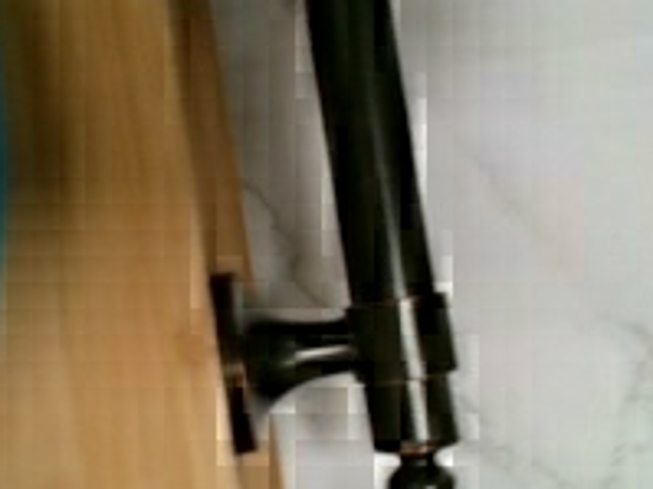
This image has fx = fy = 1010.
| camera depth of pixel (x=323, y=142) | 34 cm |
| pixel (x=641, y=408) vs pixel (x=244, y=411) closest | pixel (x=244, y=411) |
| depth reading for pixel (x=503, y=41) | 34 cm |
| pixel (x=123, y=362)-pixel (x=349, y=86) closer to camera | pixel (x=123, y=362) |
